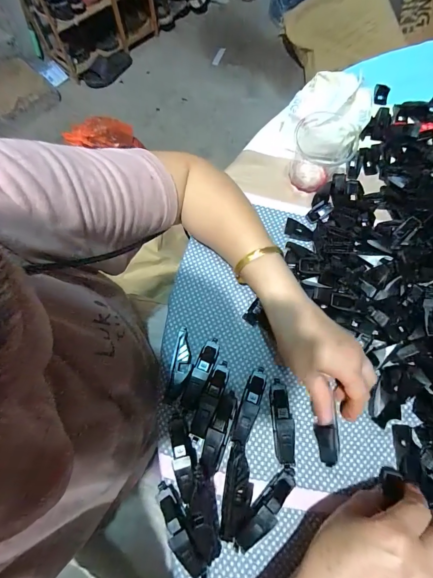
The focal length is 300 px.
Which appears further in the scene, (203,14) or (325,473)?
(203,14)

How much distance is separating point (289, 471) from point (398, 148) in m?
0.44

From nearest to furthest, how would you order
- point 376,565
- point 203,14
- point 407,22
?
point 376,565 < point 407,22 < point 203,14

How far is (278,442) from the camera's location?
0.995 feet

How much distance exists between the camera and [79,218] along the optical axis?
0.26 meters

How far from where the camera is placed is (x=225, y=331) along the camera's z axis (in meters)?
0.34

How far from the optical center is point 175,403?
0.32 m

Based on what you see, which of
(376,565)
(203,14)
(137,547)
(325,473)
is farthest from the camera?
(203,14)

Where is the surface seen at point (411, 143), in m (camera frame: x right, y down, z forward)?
(0.273, -0.204, 0.409)

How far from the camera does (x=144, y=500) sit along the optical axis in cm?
42.9

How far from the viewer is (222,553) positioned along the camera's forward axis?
27.7 centimetres

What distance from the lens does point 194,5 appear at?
191.4 centimetres

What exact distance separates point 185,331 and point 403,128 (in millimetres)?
414

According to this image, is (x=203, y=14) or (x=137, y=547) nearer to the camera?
(x=137, y=547)

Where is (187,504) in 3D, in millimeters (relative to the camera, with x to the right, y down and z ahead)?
(-27, 201, 281)

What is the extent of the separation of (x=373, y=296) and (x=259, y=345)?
5.52 inches

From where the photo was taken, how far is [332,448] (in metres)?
0.30

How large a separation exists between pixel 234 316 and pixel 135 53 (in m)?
1.99

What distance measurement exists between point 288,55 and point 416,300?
83.76 inches

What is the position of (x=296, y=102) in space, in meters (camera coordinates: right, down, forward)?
(0.121, -0.283, 0.443)

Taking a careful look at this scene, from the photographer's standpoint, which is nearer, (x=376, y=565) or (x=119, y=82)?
(x=376, y=565)

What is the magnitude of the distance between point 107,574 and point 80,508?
0.23 m

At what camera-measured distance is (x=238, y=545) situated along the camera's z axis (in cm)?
27.0
